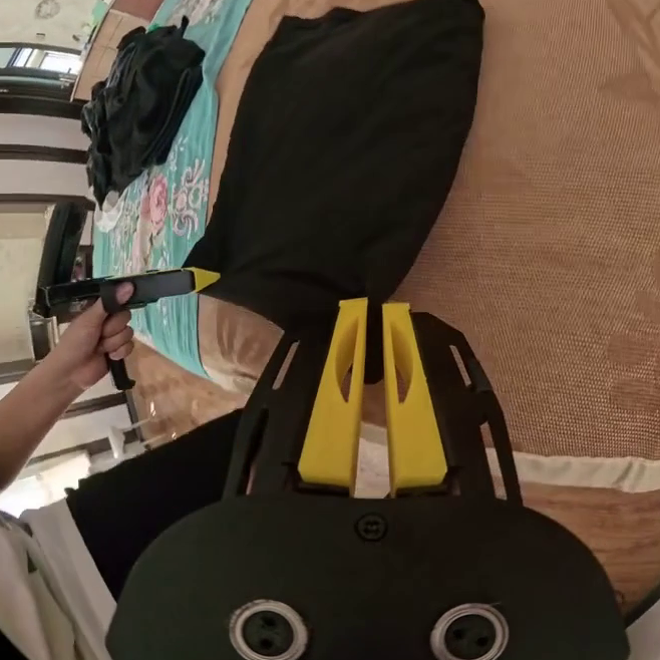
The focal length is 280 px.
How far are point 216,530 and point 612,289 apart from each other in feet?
0.643

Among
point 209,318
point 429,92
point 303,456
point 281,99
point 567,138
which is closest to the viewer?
point 303,456

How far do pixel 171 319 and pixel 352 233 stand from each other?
34.9cm

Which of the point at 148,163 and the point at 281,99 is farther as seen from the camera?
the point at 148,163

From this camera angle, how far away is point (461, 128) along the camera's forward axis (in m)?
0.139

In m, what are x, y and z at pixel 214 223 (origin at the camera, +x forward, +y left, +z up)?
(0.278, 0.127, 0.112)

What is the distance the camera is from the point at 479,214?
0.145 m

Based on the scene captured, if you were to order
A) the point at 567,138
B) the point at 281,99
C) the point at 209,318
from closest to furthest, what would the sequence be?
the point at 567,138, the point at 281,99, the point at 209,318

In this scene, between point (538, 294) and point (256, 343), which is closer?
point (538, 294)

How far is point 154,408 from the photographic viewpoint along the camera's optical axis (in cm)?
250.2

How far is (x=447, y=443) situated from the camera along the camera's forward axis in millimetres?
64

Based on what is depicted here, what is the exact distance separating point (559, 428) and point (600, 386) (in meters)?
0.036

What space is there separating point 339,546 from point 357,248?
0.553 feet

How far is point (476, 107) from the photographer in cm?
13.2

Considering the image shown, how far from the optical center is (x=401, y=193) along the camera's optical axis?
0.163 meters

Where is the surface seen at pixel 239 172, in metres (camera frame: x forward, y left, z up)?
(0.254, 0.097, 0.158)

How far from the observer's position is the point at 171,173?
0.399m

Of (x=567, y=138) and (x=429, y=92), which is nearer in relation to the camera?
(x=567, y=138)

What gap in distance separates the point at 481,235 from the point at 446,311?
0.052 meters

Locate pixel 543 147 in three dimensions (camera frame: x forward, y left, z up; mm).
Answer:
(113, -124, 108)

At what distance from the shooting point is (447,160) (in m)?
0.148

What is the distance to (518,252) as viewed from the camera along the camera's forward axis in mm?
134

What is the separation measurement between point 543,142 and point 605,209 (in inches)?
2.16
